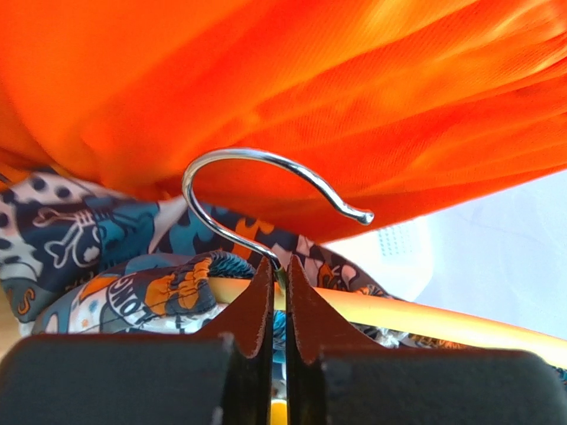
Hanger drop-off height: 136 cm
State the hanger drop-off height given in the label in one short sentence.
The hanger drop-off height is 136 cm.
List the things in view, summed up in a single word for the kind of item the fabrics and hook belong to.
Laundry
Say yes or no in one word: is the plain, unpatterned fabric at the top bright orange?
Yes
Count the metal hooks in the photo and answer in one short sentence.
There is one metal hook.
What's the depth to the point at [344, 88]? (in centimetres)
18.7cm
